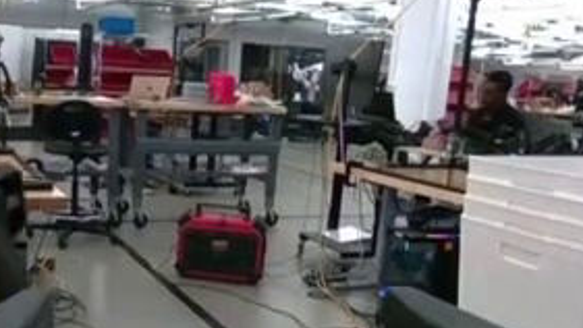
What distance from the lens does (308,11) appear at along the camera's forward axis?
599.1 centimetres

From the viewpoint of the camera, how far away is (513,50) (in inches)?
196.87

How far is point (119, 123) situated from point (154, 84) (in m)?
0.415

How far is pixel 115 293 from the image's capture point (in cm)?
378.2

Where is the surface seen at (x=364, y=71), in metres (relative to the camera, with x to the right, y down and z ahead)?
(0.455, -0.615, 4.769)

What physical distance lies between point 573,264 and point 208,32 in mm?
4913

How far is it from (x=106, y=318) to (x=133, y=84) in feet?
7.488

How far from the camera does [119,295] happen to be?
12.309 ft

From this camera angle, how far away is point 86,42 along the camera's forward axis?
5147mm

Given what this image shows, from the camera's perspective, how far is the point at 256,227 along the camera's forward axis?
425.9cm

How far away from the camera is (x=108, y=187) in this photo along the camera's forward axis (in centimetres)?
523.0

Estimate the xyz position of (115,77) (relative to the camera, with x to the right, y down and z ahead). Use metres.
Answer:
(-1.392, -0.685, 5.209)

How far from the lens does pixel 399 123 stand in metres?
4.140

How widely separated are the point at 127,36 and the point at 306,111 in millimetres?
1625

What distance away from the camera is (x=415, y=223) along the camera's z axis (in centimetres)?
386.0

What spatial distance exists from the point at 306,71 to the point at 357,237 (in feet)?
6.281

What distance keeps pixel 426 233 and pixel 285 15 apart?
9.356 ft

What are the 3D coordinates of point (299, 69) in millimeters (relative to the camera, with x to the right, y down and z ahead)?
(38, -784, 5825)
